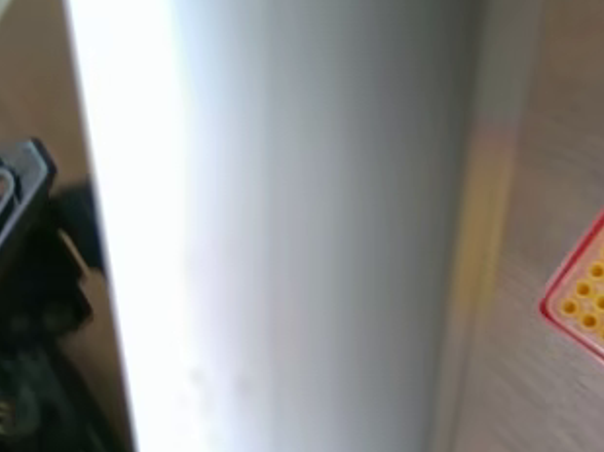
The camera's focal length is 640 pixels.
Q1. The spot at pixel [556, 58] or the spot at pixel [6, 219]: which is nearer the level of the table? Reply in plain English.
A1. The one that's lower is the spot at pixel [556, 58].

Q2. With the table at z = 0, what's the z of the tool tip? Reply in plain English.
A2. The tool tip's height over the table is 245 mm.

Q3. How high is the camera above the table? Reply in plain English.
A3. The camera is 330 mm above the table.

